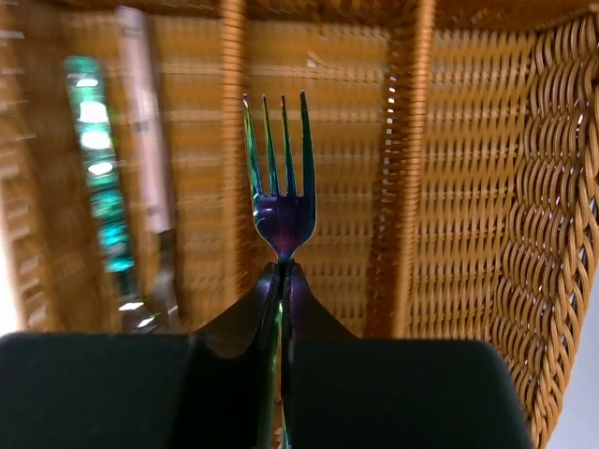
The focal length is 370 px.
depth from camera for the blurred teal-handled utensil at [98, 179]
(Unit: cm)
19.8
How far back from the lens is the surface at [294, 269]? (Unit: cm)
13.2
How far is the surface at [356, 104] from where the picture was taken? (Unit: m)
0.211
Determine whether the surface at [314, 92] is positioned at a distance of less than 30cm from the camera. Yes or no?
yes
